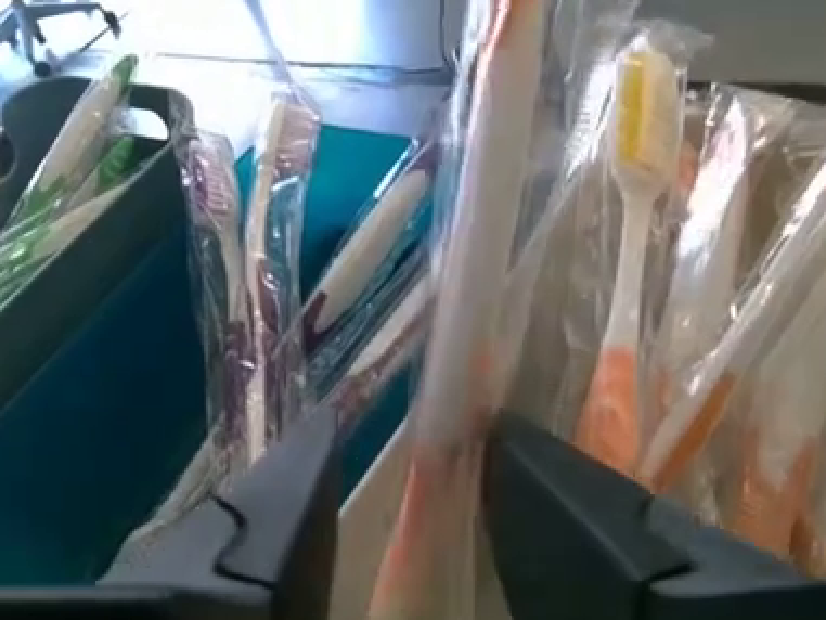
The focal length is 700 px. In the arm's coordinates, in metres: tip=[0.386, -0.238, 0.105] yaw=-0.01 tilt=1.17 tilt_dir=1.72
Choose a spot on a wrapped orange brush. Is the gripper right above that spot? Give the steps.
Wrapped orange brush: pixel (480, 207)
Where the gripper would land: (466, 511)
Gap right in the image ≈ 0.019 m
Gap up in the image ≈ 0.015 m
Image right, in the arm's axes = (cos(yaw), sin(yaw)) = (cos(-0.01), sin(-0.01)) = (1.000, -0.010)
Image up, in the arm's axes = (-sin(yaw), cos(yaw)) = (0.010, 1.000)
Move = gap right × image right + gap up × image up = 0.019 × (1.000, -0.010) + 0.015 × (0.010, 1.000) = (0.019, 0.015) m
New position = tip + move = (0.386, -0.238) + (0.019, 0.015) = (0.405, -0.223) m
Length of the move = √(0.019² + 0.015²) = 0.024 m
Lined up (within 0.02 m)? 0.024 ≥ 0.02, so no
